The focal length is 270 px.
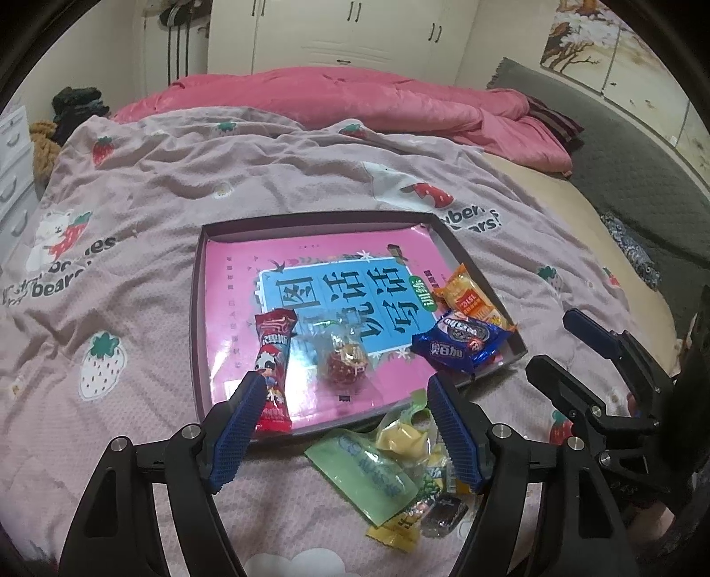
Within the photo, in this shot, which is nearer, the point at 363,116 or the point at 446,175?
the point at 446,175

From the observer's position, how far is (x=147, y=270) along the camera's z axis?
0.23 meters

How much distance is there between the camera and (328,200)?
374mm

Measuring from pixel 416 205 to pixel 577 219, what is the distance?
2.392 ft

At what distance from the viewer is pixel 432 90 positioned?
3.196 feet

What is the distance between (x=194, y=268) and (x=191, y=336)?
72 mm

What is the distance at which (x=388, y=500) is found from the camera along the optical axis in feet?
0.49

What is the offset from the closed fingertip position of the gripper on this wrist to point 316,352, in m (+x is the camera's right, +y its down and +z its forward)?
(-0.025, 0.002, 0.077)

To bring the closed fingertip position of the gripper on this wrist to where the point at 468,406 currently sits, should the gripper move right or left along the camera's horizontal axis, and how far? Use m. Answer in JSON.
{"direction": "right", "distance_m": 0.043}

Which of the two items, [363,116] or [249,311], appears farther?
[363,116]

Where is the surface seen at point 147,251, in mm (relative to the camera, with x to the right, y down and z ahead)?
(-228, -60, 244)

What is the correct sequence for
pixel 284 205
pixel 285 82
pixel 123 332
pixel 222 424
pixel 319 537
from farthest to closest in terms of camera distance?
1. pixel 285 82
2. pixel 284 205
3. pixel 123 332
4. pixel 319 537
5. pixel 222 424

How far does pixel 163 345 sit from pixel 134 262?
11.0 centimetres

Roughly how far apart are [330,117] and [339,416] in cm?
62.4

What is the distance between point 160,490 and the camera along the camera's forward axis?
127mm

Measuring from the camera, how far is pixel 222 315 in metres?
0.23

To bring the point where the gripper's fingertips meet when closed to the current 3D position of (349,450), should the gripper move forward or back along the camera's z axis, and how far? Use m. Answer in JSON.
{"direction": "forward", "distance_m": 0.040}

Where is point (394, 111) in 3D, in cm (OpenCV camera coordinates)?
(12.2, -52.2, 60.0)

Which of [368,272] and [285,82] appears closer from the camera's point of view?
[368,272]

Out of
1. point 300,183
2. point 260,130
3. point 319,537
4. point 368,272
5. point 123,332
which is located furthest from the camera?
point 260,130

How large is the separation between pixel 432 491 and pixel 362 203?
367 mm

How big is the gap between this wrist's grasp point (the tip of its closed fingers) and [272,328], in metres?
0.10

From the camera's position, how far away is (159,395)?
0.570ft

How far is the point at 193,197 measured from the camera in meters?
0.32

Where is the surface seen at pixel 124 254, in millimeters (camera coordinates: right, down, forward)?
(-255, -56, 230)

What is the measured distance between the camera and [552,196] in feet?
2.32

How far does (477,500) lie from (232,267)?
0.32 metres
